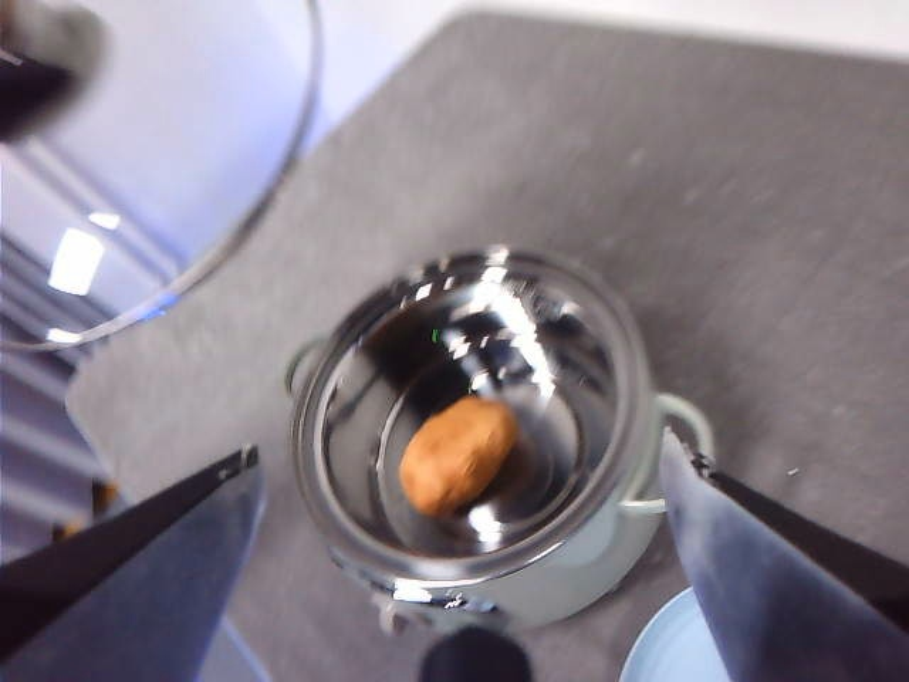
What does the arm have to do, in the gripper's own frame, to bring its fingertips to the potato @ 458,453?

0.004 m left, 0.149 m down, 0.247 m forward

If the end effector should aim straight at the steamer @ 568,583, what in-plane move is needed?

0.061 m right, 0.196 m down

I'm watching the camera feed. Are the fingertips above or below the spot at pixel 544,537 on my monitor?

above

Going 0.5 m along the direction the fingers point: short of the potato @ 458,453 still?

no

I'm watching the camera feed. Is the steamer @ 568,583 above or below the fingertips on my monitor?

below

